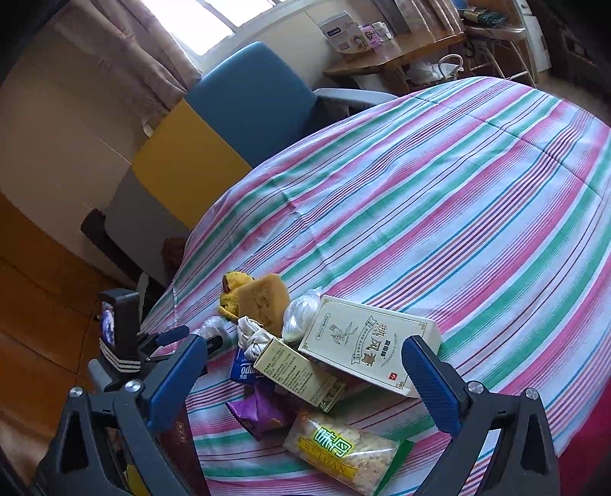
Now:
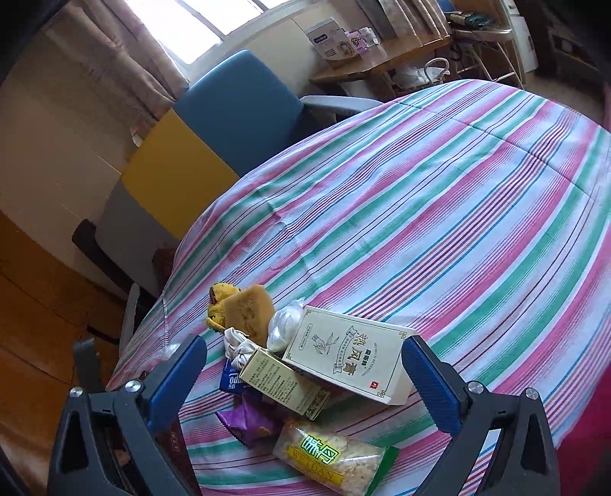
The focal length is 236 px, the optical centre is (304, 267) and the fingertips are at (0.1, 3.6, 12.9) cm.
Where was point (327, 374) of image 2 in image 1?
[344, 364]
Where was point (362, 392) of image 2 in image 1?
[380, 383]
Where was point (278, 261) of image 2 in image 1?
[293, 251]
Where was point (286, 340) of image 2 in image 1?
[303, 329]
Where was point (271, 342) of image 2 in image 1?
[287, 331]
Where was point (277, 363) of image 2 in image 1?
[293, 353]
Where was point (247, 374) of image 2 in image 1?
[262, 363]
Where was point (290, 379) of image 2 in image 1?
[306, 370]
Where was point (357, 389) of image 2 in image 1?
[376, 380]
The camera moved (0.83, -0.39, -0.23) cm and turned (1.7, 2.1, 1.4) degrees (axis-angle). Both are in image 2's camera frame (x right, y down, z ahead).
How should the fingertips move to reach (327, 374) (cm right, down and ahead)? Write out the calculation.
Same point in image 1: (344, 364)
Lens distortion: too large to triangulate
Depth ≈ 15.3 cm
Right of the camera ≈ 1.6 cm
Down from the camera ≈ 7.5 cm
Offset = (right, down, depth) - fingertips = (1.6, 7.5, 15.3) - (0.1, 3.6, 12.9) = (1.5, 3.9, 2.4) cm
Between the fingers? no
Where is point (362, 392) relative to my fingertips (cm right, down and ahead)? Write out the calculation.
Same point in image 1: (380, 383)
Lens distortion: too large to triangulate
Depth ≈ 13.1 cm
Right of the camera ≈ 3.7 cm
Down from the camera ≈ 8.0 cm
Offset = (right, down, depth) - fingertips = (3.7, 8.0, 13.1) - (0.1, 3.6, 12.9) = (3.6, 4.4, 0.2) cm
Between the fingers? no
